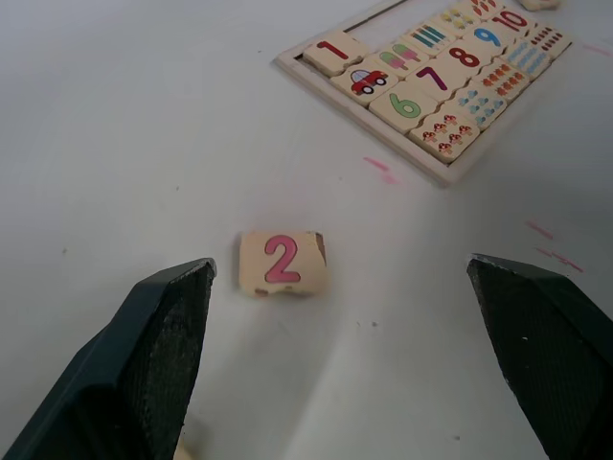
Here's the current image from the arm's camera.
Along the camera's viewing axis, the point at (182, 205) is 16.2 cm out.
The point at (388, 294) is at a depth of 15.4 cm.
The distance from the camera to the point at (572, 353) is 6.4 cm.
Taking depth into account, the point at (572, 353) and the point at (305, 379) are 8.9 cm apart.
When the point at (215, 206) and the point at (305, 379) are compared by distance to the camera, the closer is the point at (305, 379).
